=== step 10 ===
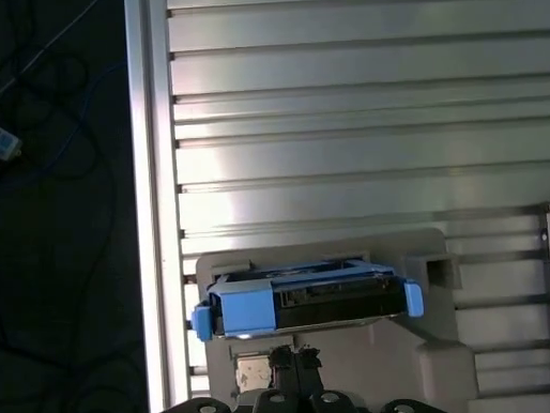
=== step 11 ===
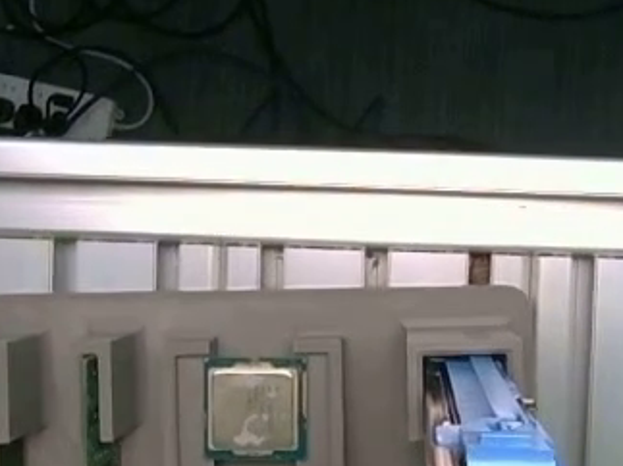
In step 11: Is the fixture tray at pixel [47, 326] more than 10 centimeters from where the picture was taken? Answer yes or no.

yes

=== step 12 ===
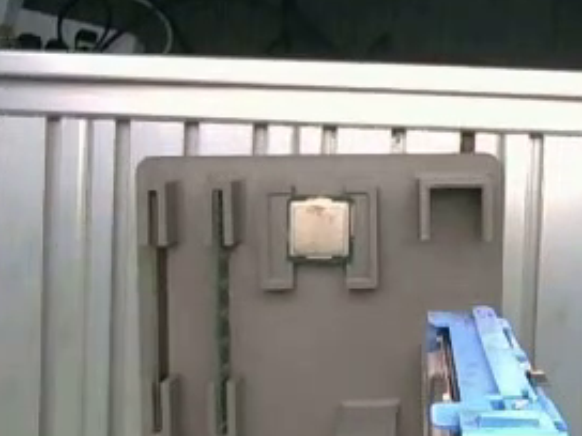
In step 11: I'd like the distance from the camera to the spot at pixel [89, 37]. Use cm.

117.2 centimeters

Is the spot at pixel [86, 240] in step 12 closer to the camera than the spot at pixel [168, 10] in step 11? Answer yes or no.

yes

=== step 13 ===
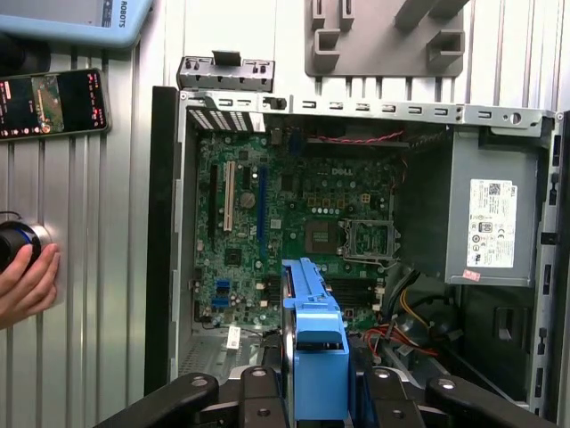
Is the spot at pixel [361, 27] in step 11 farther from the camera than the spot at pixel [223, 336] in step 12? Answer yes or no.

yes

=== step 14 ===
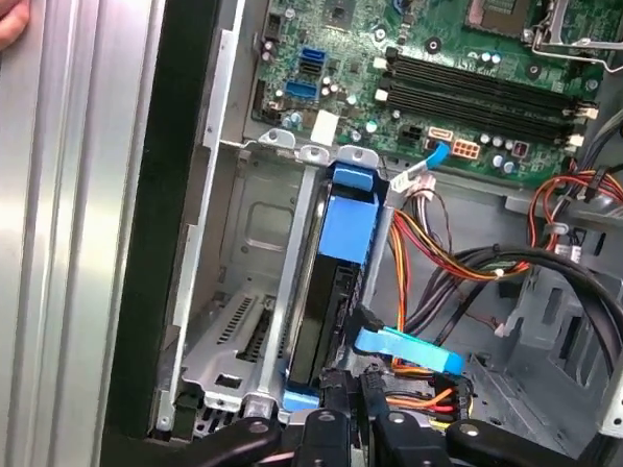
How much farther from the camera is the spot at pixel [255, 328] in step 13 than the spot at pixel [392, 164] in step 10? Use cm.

7.5 centimeters

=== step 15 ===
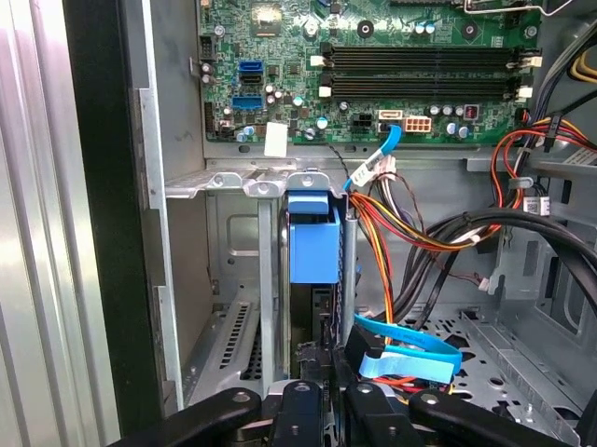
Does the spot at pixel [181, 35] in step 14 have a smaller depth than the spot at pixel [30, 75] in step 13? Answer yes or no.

yes

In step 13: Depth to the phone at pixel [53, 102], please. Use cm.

44.3 centimeters

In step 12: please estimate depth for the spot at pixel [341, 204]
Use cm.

47.2 centimeters

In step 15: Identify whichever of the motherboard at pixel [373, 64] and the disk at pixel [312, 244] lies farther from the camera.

the motherboard

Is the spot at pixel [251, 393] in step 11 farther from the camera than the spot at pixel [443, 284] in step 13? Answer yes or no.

no

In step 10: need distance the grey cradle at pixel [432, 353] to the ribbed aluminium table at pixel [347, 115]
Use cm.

22.3 centimeters

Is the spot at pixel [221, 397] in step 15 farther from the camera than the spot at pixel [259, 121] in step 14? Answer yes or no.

no

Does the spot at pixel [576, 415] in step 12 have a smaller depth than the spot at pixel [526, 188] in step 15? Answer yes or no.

no

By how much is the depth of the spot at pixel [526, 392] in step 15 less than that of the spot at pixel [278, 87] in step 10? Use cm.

15.2 centimeters

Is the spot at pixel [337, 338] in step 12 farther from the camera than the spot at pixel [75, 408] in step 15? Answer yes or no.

yes

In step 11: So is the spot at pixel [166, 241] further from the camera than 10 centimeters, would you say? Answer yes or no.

yes

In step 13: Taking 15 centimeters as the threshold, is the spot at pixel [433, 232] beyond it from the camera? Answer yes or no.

yes

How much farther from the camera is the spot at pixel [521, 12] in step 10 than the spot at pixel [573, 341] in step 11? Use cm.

11.2 centimeters

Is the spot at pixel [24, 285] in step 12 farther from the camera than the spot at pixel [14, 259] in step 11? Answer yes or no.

yes

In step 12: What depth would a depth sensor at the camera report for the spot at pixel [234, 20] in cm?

133.0 centimeters

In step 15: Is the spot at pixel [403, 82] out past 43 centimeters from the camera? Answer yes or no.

no

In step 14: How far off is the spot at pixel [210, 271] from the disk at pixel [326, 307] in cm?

13.7 centimeters

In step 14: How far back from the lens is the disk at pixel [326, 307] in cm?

19.2 centimeters

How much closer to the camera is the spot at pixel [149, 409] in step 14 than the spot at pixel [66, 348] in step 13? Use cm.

28.6 centimeters

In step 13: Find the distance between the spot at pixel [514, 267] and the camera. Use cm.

31.3 centimeters

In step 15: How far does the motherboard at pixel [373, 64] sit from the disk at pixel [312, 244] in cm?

17.8 centimeters

